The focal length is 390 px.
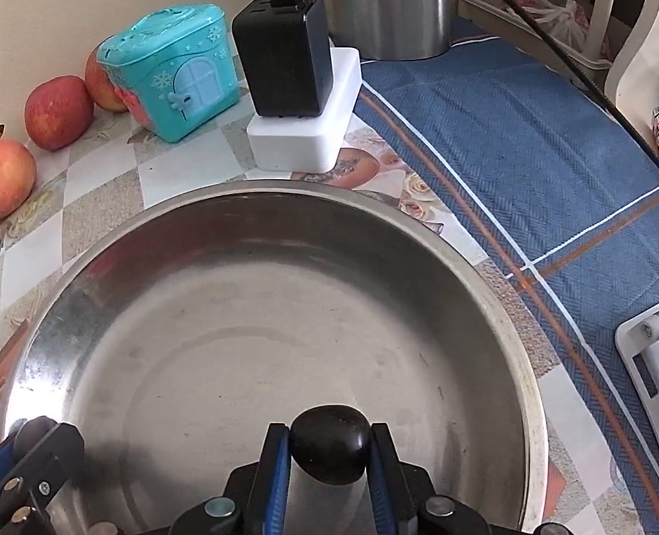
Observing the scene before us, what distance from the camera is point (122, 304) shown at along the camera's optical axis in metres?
0.174

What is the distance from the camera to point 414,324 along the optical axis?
0.153 meters

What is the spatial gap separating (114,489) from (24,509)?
0.071 meters

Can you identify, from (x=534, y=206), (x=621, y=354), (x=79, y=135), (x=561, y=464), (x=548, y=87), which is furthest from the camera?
(x=79, y=135)

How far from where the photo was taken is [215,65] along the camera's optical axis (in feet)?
0.761

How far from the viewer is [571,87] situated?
10.57 inches

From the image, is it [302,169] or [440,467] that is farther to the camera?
[302,169]

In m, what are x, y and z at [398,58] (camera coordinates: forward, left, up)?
(0.291, -0.058, 0.182)

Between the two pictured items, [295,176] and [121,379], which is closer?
[121,379]

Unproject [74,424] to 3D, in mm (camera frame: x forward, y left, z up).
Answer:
(146, 127, -71)

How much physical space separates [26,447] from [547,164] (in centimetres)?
31.7

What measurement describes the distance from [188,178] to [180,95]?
6.1cm

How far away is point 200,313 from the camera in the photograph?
0.175 metres

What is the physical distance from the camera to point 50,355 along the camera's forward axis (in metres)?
0.149

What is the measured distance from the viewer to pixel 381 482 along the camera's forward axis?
0.266 feet

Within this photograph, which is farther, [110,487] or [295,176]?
[295,176]

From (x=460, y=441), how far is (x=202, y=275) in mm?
140

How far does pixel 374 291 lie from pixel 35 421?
0.539 feet

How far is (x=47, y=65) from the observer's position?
0.941 ft

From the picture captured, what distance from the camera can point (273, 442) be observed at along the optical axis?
98mm

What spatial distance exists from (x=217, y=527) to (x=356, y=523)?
3.22 inches

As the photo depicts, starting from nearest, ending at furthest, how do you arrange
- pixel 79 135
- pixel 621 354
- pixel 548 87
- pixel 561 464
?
1. pixel 561 464
2. pixel 621 354
3. pixel 548 87
4. pixel 79 135

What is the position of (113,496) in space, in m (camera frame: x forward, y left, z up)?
(0.130, 0.099, -0.099)
